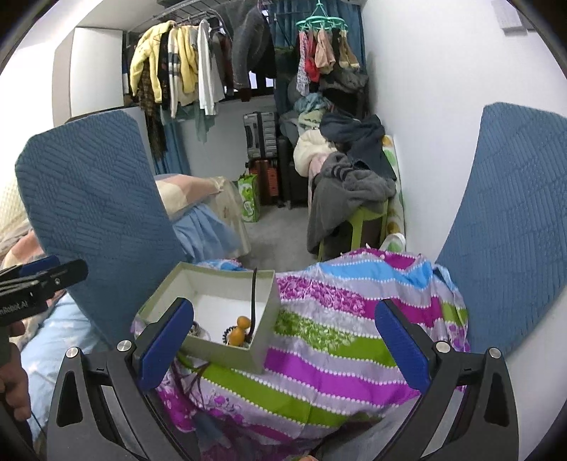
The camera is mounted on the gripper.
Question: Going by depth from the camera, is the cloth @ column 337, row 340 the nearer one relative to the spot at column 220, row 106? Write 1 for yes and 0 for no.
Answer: 1

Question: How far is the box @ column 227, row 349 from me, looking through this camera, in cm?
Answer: Approx. 30 cm

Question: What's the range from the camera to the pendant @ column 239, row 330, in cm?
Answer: Approx. 39 cm

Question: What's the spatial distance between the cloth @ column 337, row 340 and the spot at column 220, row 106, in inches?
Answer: Approx. 95 in

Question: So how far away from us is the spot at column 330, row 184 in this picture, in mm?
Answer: Approx. 921 mm

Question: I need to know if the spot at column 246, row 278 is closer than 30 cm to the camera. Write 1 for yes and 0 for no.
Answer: 0

